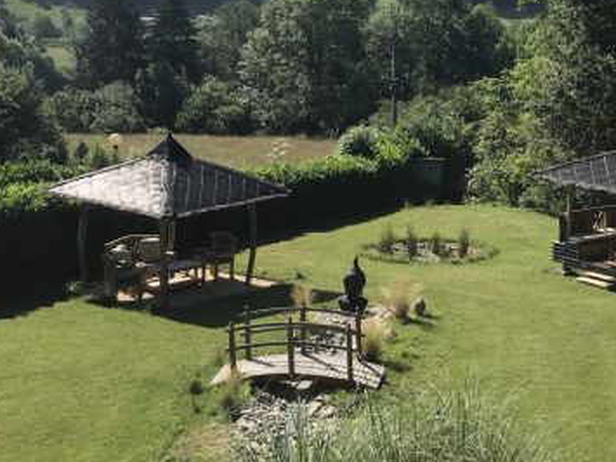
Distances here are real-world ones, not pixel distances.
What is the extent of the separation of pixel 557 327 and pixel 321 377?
4.77 m

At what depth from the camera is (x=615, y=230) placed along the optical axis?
19.8 metres

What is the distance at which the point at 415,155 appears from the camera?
32.1 metres

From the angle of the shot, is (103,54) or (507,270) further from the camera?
(103,54)

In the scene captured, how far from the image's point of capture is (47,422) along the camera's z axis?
11.2m

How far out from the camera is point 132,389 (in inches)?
479

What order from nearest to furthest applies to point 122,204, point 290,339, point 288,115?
point 290,339 < point 122,204 < point 288,115

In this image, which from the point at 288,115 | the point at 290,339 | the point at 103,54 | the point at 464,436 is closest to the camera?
the point at 464,436

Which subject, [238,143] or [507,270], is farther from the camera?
[238,143]

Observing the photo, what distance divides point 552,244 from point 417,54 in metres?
53.1

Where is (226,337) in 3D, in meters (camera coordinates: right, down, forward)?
(-1.29, 1.72, 14.45)

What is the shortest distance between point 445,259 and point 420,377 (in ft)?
29.2

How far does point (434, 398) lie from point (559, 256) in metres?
12.4

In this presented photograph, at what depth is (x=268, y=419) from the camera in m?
9.95

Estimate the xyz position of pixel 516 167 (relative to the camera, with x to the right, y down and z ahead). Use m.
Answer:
(7.11, -2.12, 27.90)

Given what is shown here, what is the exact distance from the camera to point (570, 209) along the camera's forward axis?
1910 cm

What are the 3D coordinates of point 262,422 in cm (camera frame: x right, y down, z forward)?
(-47, 216, 1008)

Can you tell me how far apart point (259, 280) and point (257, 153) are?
2597 centimetres

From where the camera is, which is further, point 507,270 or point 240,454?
point 507,270

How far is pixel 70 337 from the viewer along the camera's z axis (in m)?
14.9

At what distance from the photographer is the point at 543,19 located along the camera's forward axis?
86.3 feet

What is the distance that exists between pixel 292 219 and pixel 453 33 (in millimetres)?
49734

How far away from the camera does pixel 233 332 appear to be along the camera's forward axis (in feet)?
39.5
